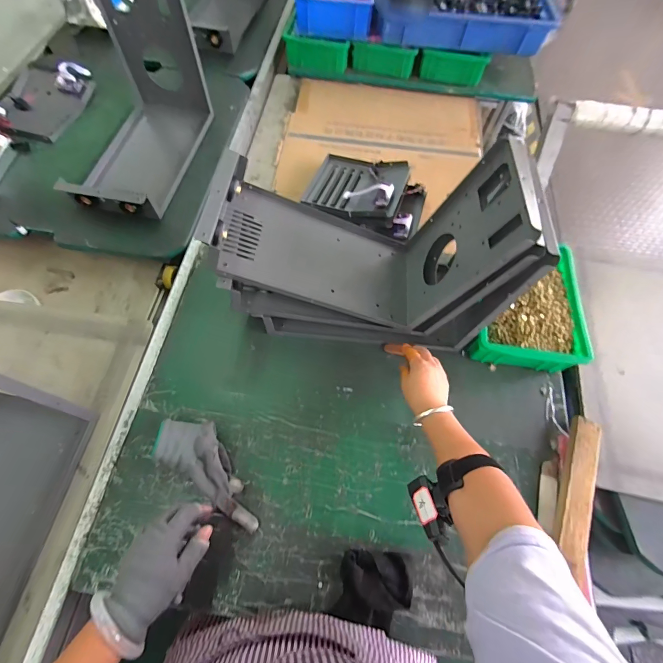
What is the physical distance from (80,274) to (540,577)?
0.907m

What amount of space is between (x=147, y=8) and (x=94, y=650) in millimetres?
1043

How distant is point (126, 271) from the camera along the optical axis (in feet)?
2.480

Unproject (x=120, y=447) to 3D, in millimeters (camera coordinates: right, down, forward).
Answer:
(-321, 177, 529)

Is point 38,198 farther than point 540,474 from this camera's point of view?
Yes

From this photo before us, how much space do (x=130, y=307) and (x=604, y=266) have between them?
1.096 meters

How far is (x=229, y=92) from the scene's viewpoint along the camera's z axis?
0.905 m

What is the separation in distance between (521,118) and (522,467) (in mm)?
1602

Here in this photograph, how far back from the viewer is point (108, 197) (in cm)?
67.8

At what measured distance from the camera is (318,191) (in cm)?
78.3

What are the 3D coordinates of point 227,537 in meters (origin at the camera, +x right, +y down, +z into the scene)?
(-0.144, 0.284, 0.481)

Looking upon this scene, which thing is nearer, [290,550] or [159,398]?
[290,550]

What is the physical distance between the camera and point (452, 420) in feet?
1.472

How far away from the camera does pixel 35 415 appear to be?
0.598 metres

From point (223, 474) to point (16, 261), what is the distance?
65.1cm

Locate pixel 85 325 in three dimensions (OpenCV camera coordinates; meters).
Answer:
(-0.431, -0.010, 0.609)

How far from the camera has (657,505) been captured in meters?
0.665

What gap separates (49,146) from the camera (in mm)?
786

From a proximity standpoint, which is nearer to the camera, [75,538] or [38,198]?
[75,538]

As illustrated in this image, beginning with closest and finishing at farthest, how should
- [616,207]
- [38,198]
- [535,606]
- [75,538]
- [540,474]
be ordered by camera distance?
1. [535,606]
2. [75,538]
3. [540,474]
4. [38,198]
5. [616,207]

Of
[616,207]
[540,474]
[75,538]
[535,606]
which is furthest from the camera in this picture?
[616,207]

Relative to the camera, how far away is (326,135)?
3.024ft

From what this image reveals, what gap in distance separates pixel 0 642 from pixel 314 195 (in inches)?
33.64
